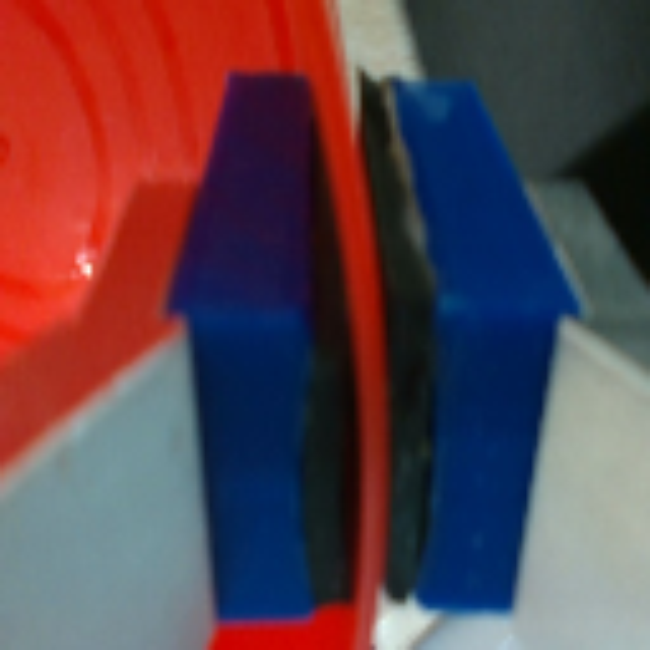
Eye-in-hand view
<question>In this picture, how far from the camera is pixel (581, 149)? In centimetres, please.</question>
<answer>39.6 cm</answer>
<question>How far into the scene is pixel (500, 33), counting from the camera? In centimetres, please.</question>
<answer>37.4 cm</answer>
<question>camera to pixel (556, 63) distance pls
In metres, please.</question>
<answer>0.383 m</answer>
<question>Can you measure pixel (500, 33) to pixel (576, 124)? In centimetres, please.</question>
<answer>6.6 cm</answer>
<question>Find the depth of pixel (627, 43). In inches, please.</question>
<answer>15.3 in</answer>
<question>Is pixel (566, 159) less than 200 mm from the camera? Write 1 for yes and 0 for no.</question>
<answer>0</answer>
